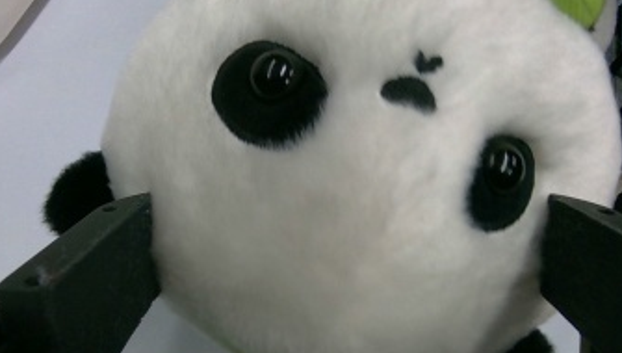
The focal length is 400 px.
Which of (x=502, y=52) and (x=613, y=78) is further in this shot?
(x=613, y=78)

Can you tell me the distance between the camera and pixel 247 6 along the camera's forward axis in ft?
0.269

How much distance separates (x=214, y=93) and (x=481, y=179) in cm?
5.4

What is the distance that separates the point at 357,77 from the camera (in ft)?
0.239

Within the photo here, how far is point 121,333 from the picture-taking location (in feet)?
0.240

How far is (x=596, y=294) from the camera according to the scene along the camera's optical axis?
71 millimetres

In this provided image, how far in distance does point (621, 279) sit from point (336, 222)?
1.94 inches

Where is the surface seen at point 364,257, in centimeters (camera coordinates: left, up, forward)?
(-1.1, -1.6, 8.2)

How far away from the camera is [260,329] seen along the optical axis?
8.3 cm

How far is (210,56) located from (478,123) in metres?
0.052

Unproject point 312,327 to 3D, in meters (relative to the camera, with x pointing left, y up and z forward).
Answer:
(0.000, -0.033, 0.086)

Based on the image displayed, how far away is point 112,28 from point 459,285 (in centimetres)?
19.6

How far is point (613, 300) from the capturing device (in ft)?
0.222

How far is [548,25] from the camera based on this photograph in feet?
0.277

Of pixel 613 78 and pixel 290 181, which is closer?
pixel 290 181

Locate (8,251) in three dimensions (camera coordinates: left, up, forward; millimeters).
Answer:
(115, -29, 151)

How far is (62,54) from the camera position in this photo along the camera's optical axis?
18.8 centimetres

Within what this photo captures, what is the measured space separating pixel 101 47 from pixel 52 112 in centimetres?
4.0

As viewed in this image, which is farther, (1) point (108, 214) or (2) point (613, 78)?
(2) point (613, 78)

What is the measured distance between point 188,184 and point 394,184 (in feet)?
0.134

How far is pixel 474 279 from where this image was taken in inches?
3.47
